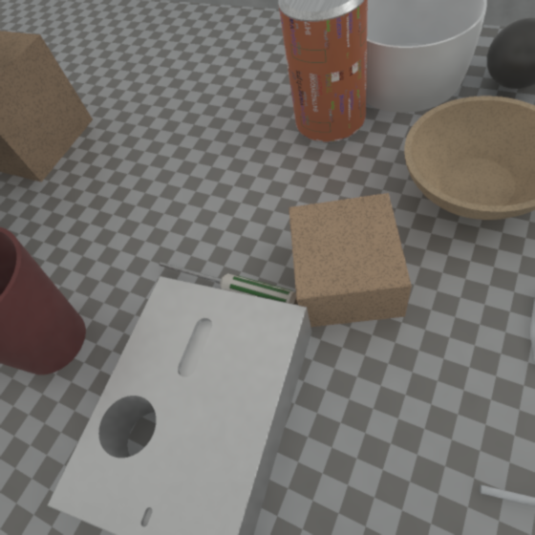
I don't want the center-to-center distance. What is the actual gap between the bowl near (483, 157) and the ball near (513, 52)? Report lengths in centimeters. 5.0
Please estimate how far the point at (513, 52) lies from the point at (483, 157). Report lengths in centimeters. 9.2
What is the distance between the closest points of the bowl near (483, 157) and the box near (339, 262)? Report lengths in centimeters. 2.5
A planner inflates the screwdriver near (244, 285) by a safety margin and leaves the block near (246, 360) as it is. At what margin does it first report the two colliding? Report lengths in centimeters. 0.9
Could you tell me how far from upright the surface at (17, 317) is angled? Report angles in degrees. 7
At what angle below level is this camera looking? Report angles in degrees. 57
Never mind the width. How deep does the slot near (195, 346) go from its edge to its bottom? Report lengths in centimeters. 0.4
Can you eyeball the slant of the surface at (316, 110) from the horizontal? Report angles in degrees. 90
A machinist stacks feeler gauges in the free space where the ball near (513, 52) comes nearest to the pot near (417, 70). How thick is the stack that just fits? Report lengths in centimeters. 1.1
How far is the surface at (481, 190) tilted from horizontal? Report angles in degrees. 0
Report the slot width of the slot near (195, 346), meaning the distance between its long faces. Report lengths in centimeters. 1.2
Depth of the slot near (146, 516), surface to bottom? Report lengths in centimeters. 0.3
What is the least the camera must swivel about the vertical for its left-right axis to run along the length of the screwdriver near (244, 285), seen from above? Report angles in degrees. 22
